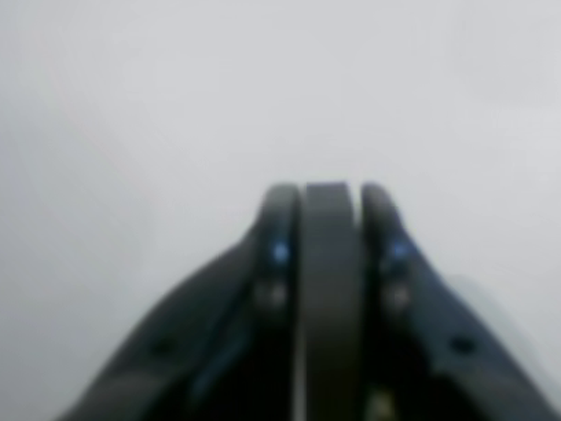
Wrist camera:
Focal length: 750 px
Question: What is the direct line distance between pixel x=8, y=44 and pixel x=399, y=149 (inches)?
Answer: 3.7 inches

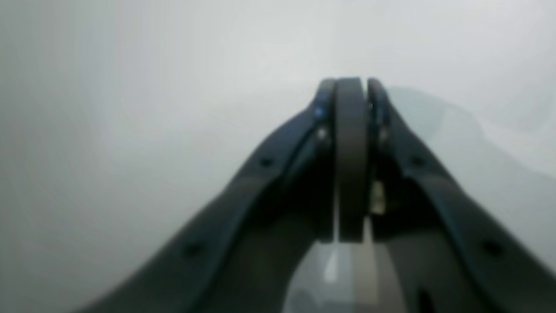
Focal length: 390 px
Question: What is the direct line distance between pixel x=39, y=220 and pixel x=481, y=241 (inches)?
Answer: 7.5 inches

